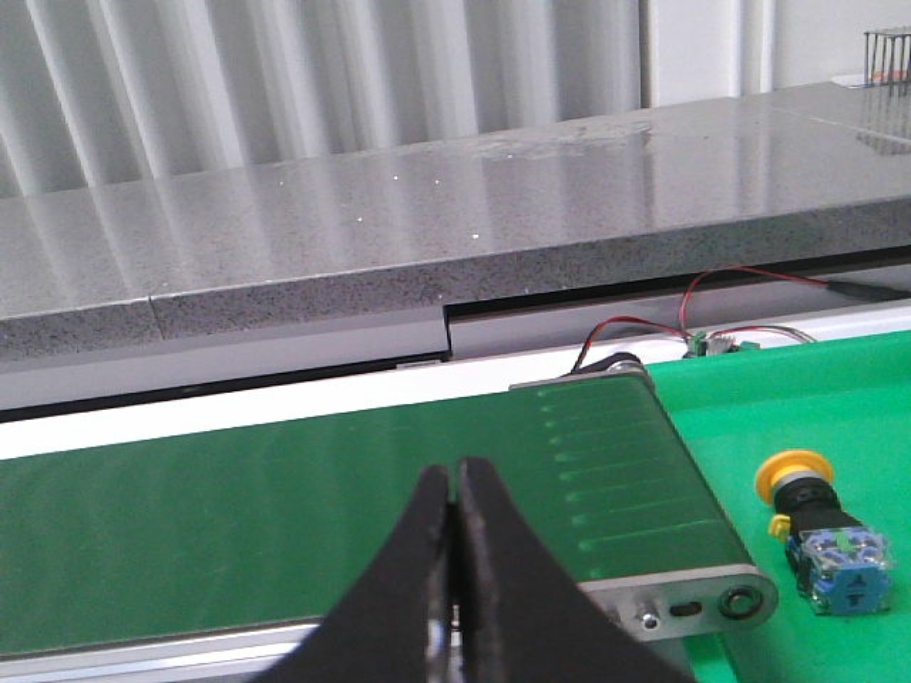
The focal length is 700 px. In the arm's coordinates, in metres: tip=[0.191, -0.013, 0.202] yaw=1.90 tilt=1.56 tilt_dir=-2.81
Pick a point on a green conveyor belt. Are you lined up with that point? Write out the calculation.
Green conveyor belt: at (285, 512)
Spot straight below the gripper: below the picture
Error right in the picture ≈ -0.101 m
Error up in the picture ≈ 0.173 m
Picture right, in the arm's axes = (cos(yaw), sin(yaw)) = (cos(1.90), sin(1.90)) = (-0.323, 0.946)
Picture up, in the arm's axes = (-sin(yaw), cos(yaw)) = (-0.946, -0.323)
Move = error right * picture right + error up * picture up = -0.101 * (-0.323, 0.946) + 0.173 * (-0.946, -0.323) = (-0.131, -0.151) m
Goal = tip + move = (0.191, -0.013) + (-0.131, -0.151) = (0.060, -0.164) m
Length of the move = sqrt((-0.131)^2 + (-0.151)^2) = 0.200 m
Lined up (within 0.02 m)? 0.200 >= 0.02, so no
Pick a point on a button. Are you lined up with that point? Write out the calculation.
Button: at (824, 524)
Spot straight below the gripper: below the picture
Error right in the picture ≈ 0.144 m
Error up in the picture ≈ 0.175 m
Picture right, in the arm's axes = (cos(yaw), sin(yaw)) = (cos(1.90), sin(1.90)) = (-0.323, 0.946)
Picture up, in the arm's axes = (-sin(yaw), cos(yaw)) = (-0.946, -0.323)
Move = error right * picture right + error up * picture up = 0.144 * (-0.323, 0.946) + 0.175 * (-0.946, -0.323) = (-0.212, 0.080) m
Goal = tip + move = (0.191, -0.013) + (-0.212, 0.080) = (-0.021, 0.067) m
Length of the move = sqrt((-0.212)^2 + 0.080^2) = 0.227 m
Lined up (within 0.02 m)? 0.227 >= 0.02, so no
